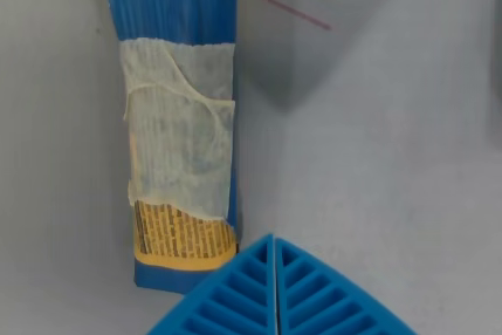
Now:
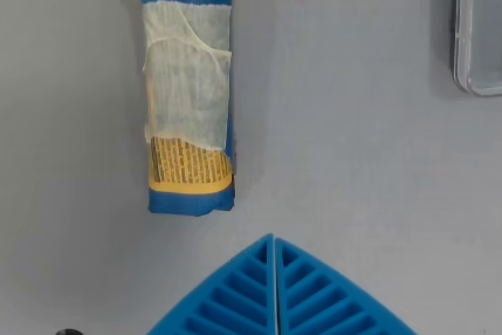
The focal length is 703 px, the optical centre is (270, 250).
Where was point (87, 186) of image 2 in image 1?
[59, 251]
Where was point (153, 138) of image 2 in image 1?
[138, 202]
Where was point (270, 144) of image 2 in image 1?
[284, 203]
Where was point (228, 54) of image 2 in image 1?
[231, 104]
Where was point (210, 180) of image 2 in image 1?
[208, 256]
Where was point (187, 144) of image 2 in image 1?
[180, 212]
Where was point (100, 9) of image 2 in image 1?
[68, 41]
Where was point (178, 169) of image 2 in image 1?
[168, 240]
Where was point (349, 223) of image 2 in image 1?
[379, 294]
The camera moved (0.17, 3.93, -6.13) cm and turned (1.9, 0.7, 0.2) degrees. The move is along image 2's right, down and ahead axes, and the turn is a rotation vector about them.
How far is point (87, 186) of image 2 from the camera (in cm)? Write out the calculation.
In image 1: (59, 251)
Lens distortion: small
Corrected for the turn = (59, 251) rotated by (-1.9, -0.7, -0.2) degrees = (50, 275)
Disparity in y = 275 - 186 = 89 px
Pixels from centre = 275 - 250 = 25 px
Depth = (focal length * move down - pixels from centre * move ahead) / disparity = (703 * 3.93 - 25 * (-6.13)) / 89 = (2762.79 - (-153.25)) / 89 = 2916.04 / 89 = 32.8 cm
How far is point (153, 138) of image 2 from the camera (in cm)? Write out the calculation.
In image 1: (138, 202)
Lens distortion: small
Corrected for the turn = (138, 202) rotated by (-1.9, -0.7, -0.2) degrees = (129, 226)
Disparity in y = 226 - 138 = 88 px
Pixels from centre = 226 - 250 = -24 px
Depth = (focal length * move down - pixels from centre * move ahead) / disparity = (703 * 3.93 - (-24) * (-6.13)) / 88 = (2762.79 - 147.12) / 88 = 2615.67 / 88 = 29.7 cm
